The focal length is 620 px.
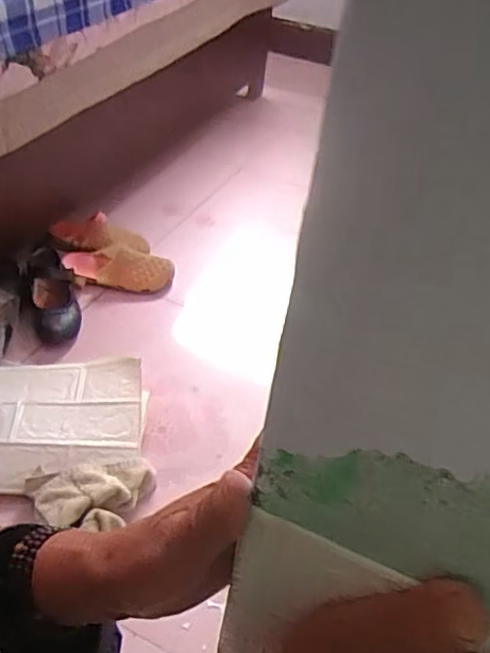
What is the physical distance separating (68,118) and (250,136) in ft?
2.544

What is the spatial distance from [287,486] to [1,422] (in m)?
0.821

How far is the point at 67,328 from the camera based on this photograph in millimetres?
1152

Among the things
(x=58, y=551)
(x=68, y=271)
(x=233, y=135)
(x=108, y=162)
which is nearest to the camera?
(x=58, y=551)

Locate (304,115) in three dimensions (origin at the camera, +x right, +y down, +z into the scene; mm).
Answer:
(181, -645, 1957)

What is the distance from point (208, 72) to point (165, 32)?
1.322 feet

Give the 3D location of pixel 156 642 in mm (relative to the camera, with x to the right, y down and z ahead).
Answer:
(-112, 401, 771)

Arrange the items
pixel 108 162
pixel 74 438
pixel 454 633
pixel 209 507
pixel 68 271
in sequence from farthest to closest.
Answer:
pixel 108 162, pixel 68 271, pixel 74 438, pixel 209 507, pixel 454 633

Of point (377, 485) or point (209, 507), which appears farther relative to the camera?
point (209, 507)

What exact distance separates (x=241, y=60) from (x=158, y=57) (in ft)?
1.974

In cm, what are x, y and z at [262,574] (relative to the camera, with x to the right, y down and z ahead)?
(0.7, 10.9, 27.0)

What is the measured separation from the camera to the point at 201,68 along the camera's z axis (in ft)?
5.614

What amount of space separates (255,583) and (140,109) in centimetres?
136.5

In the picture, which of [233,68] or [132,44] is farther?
[233,68]

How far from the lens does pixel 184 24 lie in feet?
4.769

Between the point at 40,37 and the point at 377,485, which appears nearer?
the point at 377,485

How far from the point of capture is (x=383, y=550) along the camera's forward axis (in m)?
0.224

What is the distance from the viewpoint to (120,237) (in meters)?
1.311

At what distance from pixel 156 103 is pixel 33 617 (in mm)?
1422

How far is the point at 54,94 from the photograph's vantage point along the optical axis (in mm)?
1123

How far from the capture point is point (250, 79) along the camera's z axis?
6.562 feet

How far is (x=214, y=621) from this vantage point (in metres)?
0.797

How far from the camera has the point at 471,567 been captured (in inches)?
8.15
